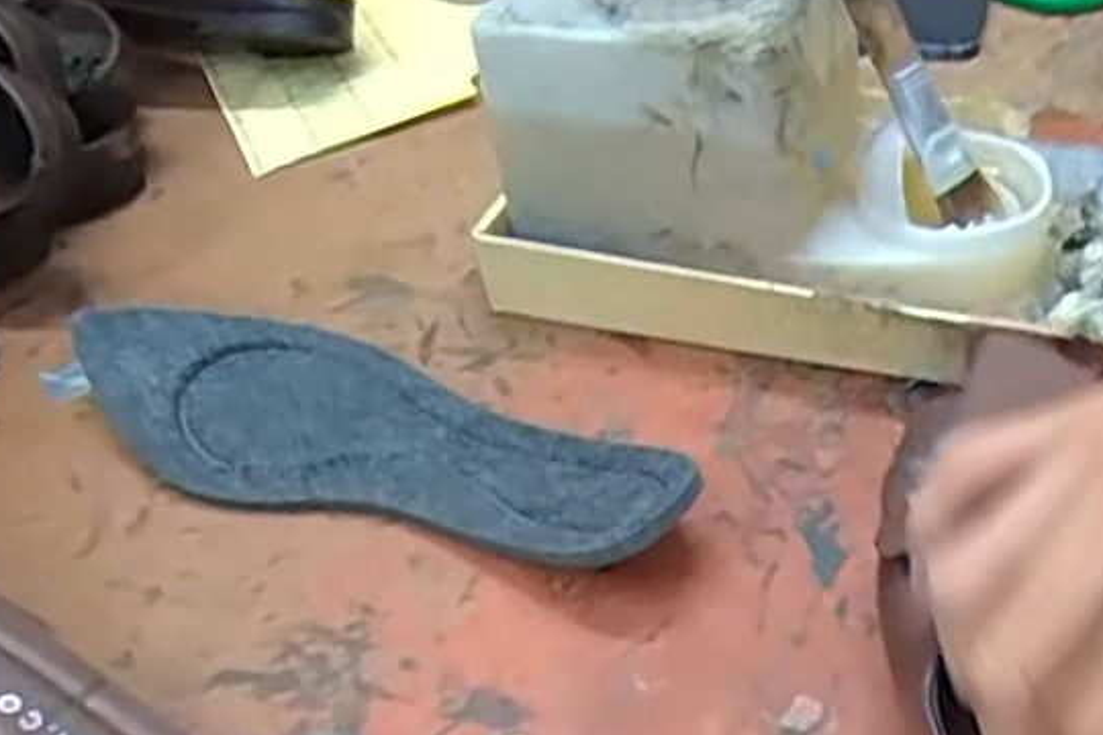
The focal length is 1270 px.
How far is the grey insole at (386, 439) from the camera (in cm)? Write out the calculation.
Endpoints: (77, 363), (702, 483)
Physical span: about 21.8 cm
Span in the image = sqrt((702 - 77)^2 + (483 - 363)^2) = 636 px
Distance = focal length * physical span / span in the image = 1270 * 21.8 / 636 = 43.5 cm
